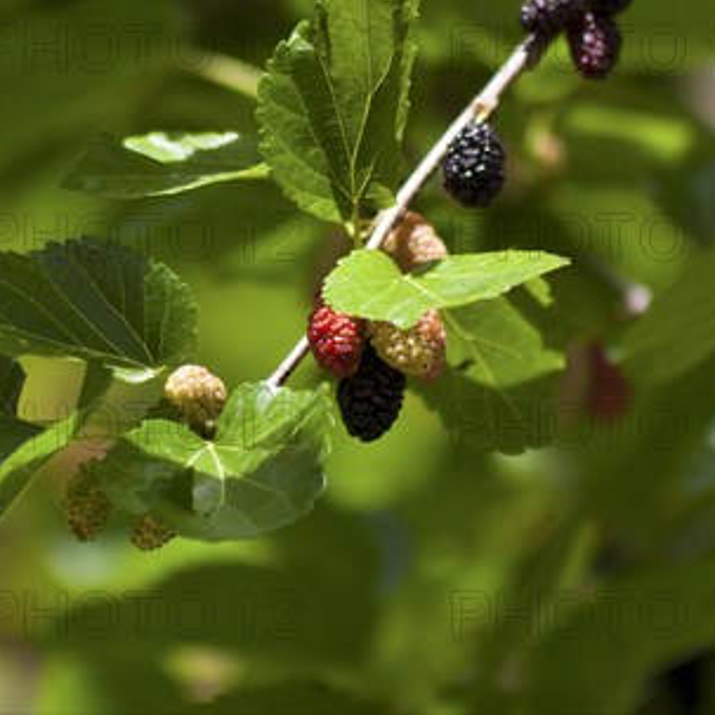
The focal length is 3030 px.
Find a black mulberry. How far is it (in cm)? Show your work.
Location: (371, 397)
Edges: (362, 440), (376, 352)
Apparent size = √((376 − 362)² + (440 − 352)²) = 89 px
Real size ≈ 1.7 cm
Depth = focal length × real size ÷ apparent size = 3030 × 1.7 ÷ 89 = 57.9 cm
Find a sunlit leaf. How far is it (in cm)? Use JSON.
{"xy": [343, 90], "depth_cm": 59.7}
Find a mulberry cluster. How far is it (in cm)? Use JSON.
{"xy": [584, 12], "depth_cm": 65.4}
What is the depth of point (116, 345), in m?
0.59
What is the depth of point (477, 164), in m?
0.62
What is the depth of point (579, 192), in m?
0.87
